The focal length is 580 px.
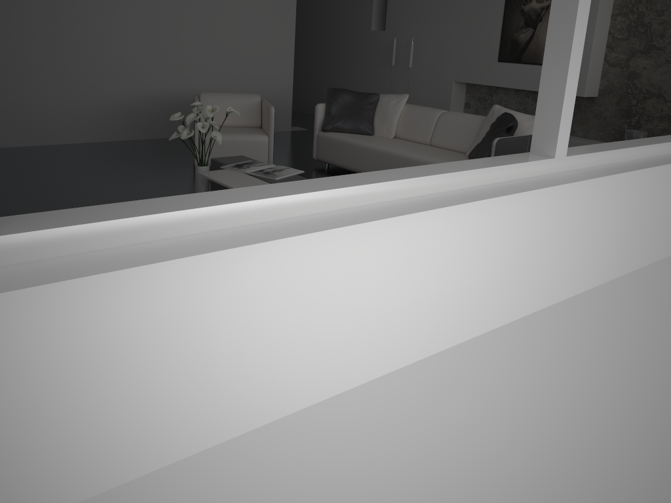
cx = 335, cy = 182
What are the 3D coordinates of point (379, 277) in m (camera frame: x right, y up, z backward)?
(0.17, -0.36, -2.21)

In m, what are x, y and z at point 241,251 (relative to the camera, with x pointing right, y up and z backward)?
(-0.29, -0.22, -1.79)

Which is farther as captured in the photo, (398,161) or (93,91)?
(93,91)

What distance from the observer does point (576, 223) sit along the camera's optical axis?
308 centimetres

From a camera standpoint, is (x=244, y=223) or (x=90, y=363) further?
(x=90, y=363)

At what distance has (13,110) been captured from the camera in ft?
19.9

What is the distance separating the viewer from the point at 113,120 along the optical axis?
674cm

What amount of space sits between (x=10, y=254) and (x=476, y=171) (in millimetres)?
1370

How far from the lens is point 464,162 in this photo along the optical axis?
202cm

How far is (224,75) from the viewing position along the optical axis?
748 centimetres

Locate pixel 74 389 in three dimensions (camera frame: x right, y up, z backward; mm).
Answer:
(-705, -559, -1557)

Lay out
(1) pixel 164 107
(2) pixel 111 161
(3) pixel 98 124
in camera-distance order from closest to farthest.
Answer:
1. (2) pixel 111 161
2. (3) pixel 98 124
3. (1) pixel 164 107

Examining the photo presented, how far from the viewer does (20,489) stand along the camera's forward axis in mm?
1527

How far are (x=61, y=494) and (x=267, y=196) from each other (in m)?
1.03

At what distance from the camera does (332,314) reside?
6.88ft

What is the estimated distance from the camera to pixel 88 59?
253 inches

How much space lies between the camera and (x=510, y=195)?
8.64ft

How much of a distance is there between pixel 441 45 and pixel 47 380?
7044 mm

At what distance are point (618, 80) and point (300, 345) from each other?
5.54 meters

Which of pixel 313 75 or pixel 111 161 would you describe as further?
pixel 313 75

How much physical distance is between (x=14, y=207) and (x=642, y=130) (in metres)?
5.94

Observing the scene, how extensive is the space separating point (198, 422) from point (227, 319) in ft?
1.14

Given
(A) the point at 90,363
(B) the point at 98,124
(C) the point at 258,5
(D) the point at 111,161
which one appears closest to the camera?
(A) the point at 90,363
